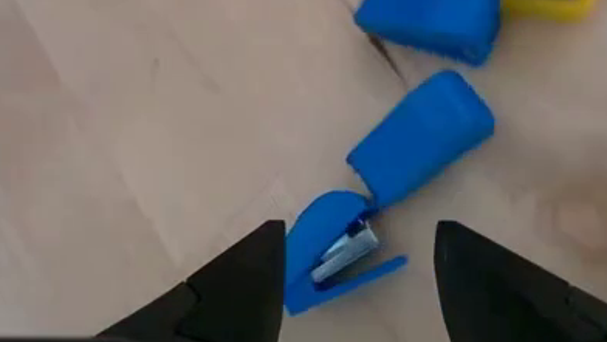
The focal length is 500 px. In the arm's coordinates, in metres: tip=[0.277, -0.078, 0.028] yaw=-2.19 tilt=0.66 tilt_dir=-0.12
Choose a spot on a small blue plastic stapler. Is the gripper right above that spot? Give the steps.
Small blue plastic stapler: pixel (394, 188)
Where the gripper would land: (392, 248)
Gap right in the picture ≈ 0.002 m
Gap up in the picture ≈ 0.016 m
Picture right, in the arm's axes = (cos(yaw), sin(yaw)) = (cos(-2.19), sin(-2.19)) = (-0.580, -0.814)
Picture up, in the arm's axes = (-sin(yaw), cos(yaw)) = (0.814, -0.580)
Move = gap right * picture right + gap up * picture up = 0.002 * (-0.580, -0.814) + 0.016 * (0.814, -0.580) = (0.012, -0.011) m
New position = tip + move = (0.277, -0.078) + (0.012, -0.011) = (0.289, -0.089) m
Distance to move = sqrt(0.012^2 + (-0.011)^2) = 0.016 m
Lined up (within 0.02 m)? 0.016 < 0.02, so yes
